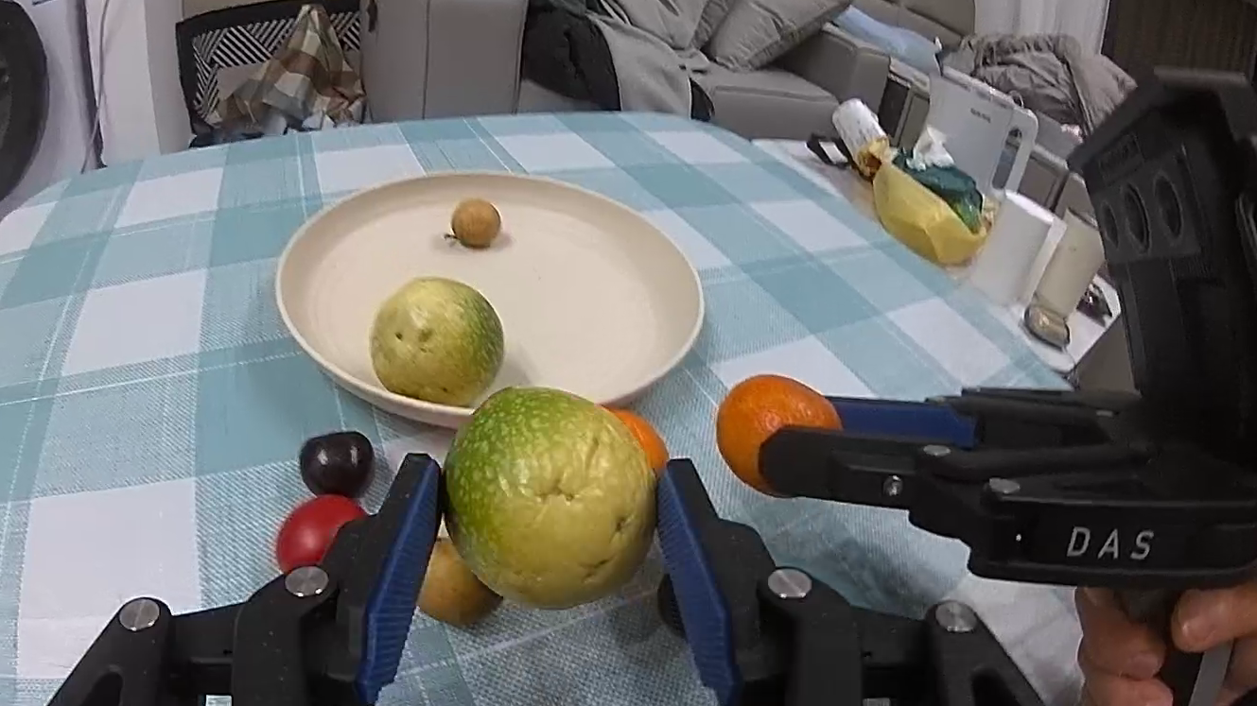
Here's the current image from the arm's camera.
Tell me the width of the yellow-green fruit at column 545, row 475 in the real world. No need to be exact. Don't use digits.
Four centimetres.
If you measured straight from the yellow-green fruit at column 545, row 475 to the round cream plate at column 598, row 301 with a ruler, what would you get? No need to be exact. Don't use digits.
Eighteen centimetres.
hey which is further back, the round cream plate at column 598, row 301 or the yellow-green fruit at column 545, row 475
The round cream plate.
